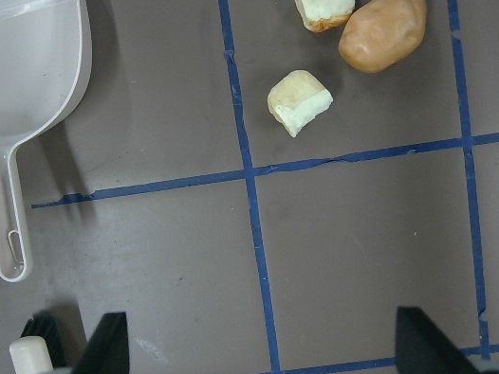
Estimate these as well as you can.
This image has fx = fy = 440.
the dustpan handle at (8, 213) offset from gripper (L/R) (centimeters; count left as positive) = 22.4
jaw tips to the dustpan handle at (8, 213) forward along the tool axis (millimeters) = 266
